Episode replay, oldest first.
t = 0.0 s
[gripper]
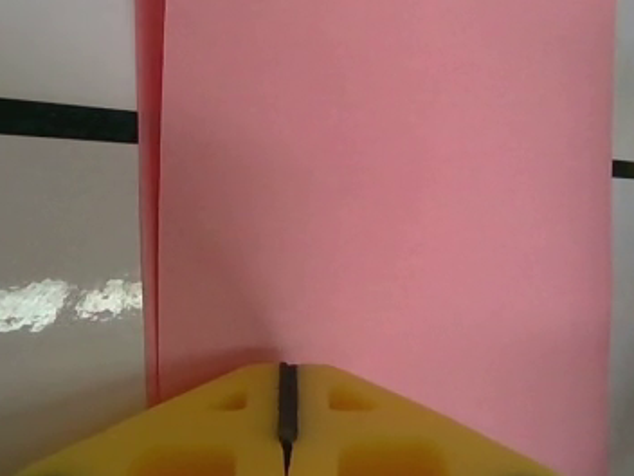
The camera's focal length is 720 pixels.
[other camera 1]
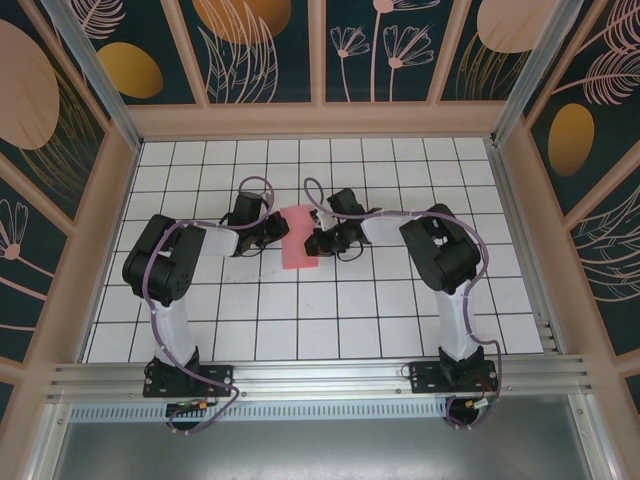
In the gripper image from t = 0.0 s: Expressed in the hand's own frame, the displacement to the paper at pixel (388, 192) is 2 cm to the right, 2 cm up and 2 cm forward.
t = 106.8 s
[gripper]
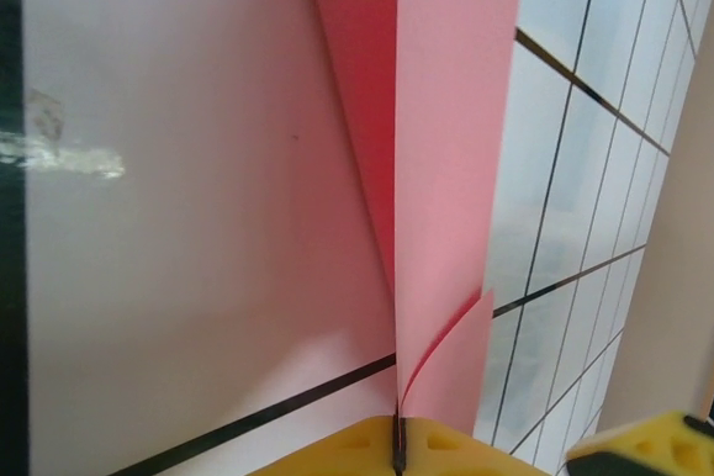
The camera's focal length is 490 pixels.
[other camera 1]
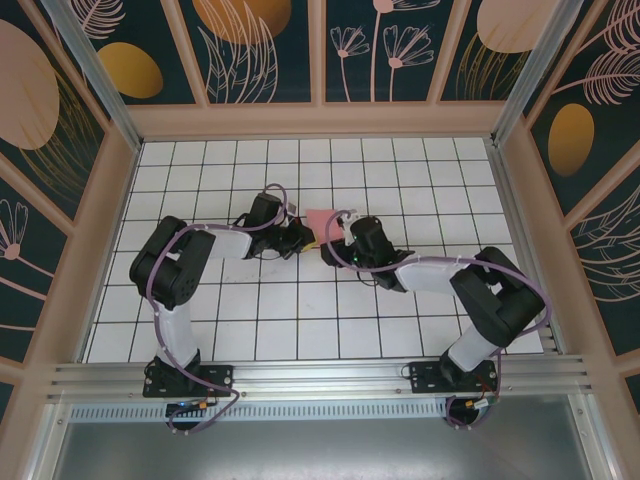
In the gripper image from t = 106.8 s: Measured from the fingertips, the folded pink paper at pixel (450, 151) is 8 cm away.
